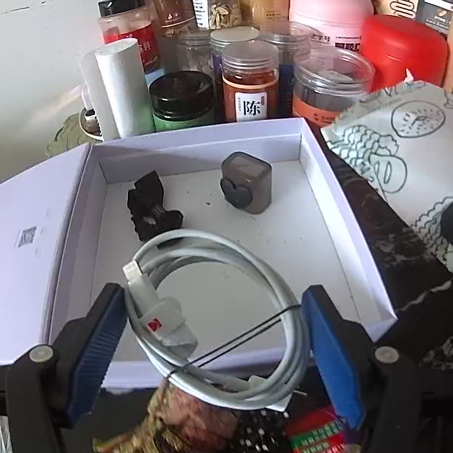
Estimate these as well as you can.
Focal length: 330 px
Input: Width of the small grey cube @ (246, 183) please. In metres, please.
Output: Somewhere near 0.05 m.
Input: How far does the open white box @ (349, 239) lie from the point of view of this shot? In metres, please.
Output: 0.24 m or so.
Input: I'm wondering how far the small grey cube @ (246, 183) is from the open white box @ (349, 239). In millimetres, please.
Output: 101 mm or so.
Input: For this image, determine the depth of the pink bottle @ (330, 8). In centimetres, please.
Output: Looks like 31 cm.
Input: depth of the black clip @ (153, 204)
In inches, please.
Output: Looks like 12 in.
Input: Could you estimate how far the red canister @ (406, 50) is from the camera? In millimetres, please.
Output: Roughly 264 mm.
